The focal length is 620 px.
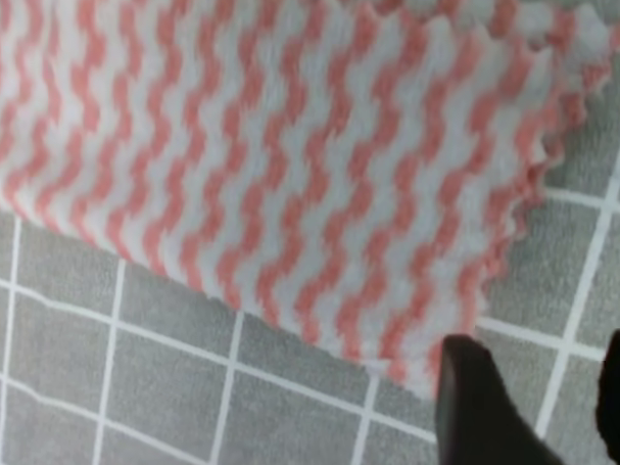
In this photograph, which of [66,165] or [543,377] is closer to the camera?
[543,377]

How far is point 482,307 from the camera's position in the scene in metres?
0.172

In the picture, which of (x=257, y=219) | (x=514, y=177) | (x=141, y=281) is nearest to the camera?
(x=514, y=177)

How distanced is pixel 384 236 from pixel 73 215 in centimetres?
10.6

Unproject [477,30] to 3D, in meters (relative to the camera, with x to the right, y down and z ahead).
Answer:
(0.043, -0.052, 0.164)

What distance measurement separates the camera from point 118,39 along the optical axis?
205 millimetres

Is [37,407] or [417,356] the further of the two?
[37,407]

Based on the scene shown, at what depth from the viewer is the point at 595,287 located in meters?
0.164

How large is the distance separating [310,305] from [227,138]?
5.9 centimetres

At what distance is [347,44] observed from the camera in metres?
0.176

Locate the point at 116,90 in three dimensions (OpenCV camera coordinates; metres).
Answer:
(-0.064, -0.047, 0.209)

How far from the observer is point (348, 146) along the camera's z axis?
18.2 cm

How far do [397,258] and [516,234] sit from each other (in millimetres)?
32

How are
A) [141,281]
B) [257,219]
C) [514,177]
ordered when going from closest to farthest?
[514,177] < [257,219] < [141,281]

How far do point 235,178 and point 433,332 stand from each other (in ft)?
0.250

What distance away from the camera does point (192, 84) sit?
0.198 meters

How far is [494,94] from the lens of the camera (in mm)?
162

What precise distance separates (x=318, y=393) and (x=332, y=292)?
0.038 metres

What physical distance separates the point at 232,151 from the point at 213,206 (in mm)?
18

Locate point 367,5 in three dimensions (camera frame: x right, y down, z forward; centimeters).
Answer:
(1.6, -6.2, 17.3)

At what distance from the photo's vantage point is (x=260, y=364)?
20.5 centimetres

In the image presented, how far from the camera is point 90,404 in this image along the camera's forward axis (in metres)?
0.234
